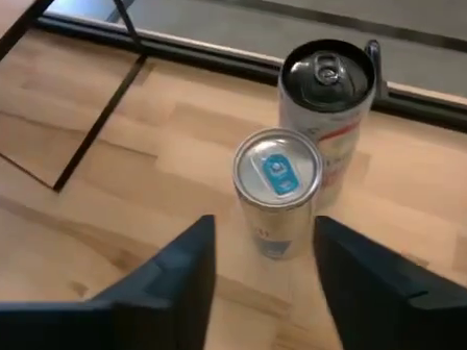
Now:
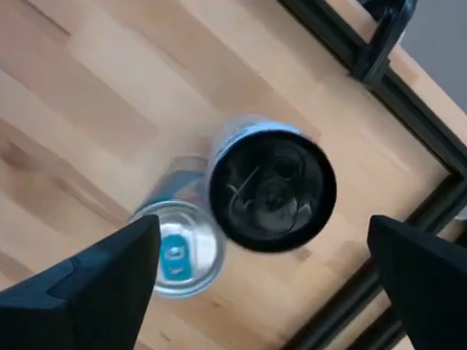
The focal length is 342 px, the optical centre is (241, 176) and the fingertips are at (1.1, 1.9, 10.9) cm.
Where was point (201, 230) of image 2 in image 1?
[293, 147]
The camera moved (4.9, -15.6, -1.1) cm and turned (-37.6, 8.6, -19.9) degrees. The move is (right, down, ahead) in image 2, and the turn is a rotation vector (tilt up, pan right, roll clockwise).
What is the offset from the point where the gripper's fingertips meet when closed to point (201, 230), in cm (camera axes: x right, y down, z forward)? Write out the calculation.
Match in image 1: (293, 147)
Lens distortion: small
Corrected for the turn = (293, 147) rotated by (37.6, -8.6, 19.9) degrees = (305, -108)
Shift in y = -108 − 230 = -338 px
Pixels from centre = -108 − 176 = -284 px
Depth = (focal length × move down − pixels from centre × move ahead) / shift = (342 × (-15.6) − (-284) × (-1.1)) / (-338) = (-5335.2 − 312.4) / (-338) = -5647.6 / (-338) = 16.7 cm
Right of the camera = (x − centre x) × depth / focal length = (201 − 241) × 16.7 / 342 = -2.0 cm
Down from the camera = (y − centre y) × depth / focal length = (230 − 176) × 16.7 / 342 = 2.6 cm
Offset = (right, down, depth) − fingertips = (-2.0, 2.6, 16.7) − (1.1, 1.9, 10.9) = (-3.1, 0.7, 5.8) cm
Between the fingers? no
